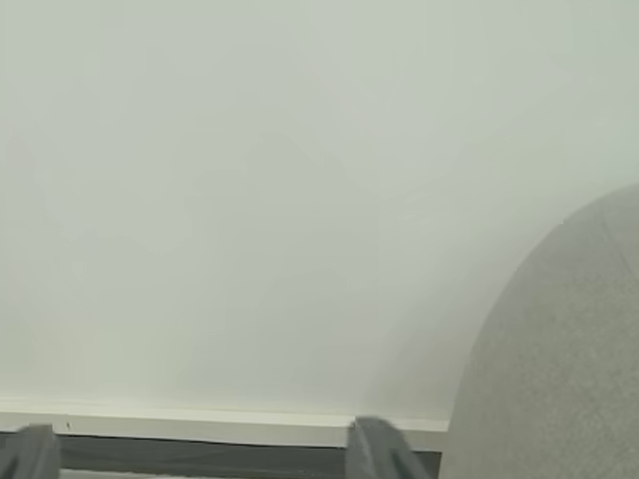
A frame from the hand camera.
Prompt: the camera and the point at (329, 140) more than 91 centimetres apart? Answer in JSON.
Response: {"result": false}

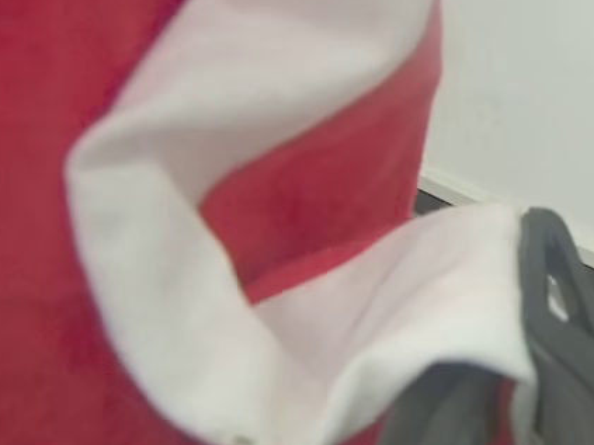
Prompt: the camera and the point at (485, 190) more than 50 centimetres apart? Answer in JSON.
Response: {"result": true}

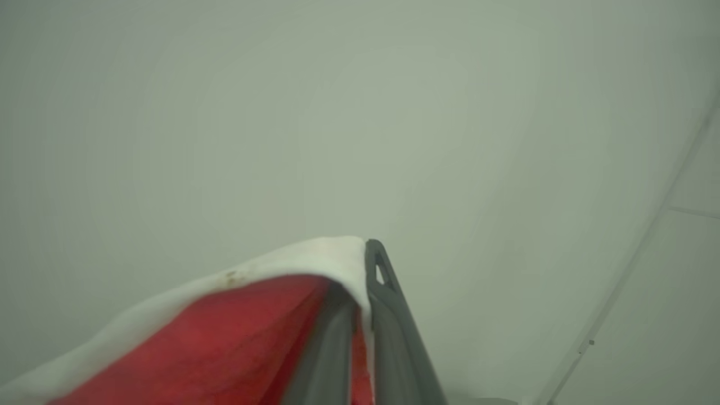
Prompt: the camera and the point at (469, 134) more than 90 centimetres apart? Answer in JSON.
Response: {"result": false}

